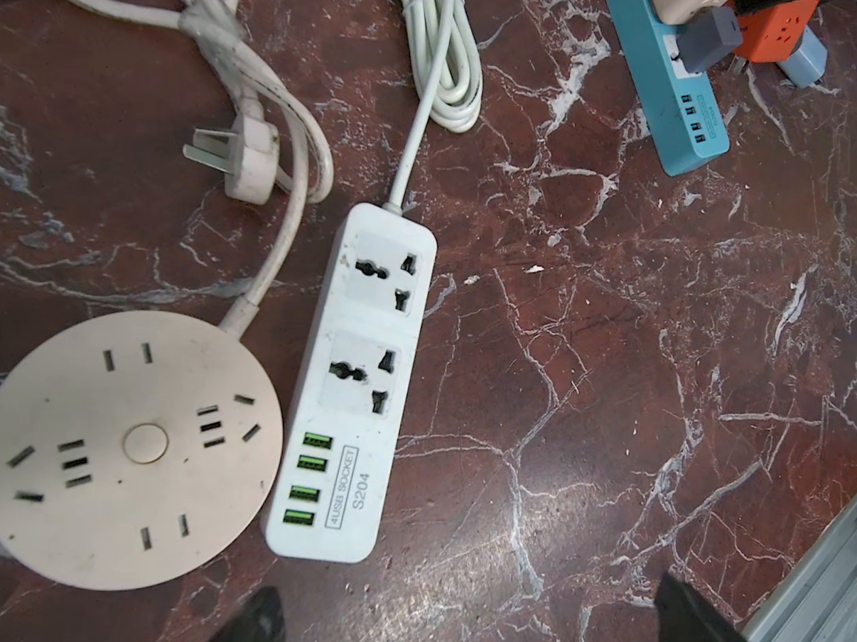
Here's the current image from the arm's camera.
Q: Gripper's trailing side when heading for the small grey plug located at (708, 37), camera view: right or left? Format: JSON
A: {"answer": "left"}
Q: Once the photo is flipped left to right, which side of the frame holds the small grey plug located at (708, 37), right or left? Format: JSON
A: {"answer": "left"}
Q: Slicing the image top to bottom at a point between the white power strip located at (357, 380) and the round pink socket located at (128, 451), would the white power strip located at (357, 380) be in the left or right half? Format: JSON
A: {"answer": "right"}
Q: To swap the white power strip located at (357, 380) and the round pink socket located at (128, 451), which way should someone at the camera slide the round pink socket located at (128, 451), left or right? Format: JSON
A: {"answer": "right"}
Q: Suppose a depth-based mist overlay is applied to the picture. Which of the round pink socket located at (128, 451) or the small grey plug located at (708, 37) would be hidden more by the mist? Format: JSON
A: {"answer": "the small grey plug"}
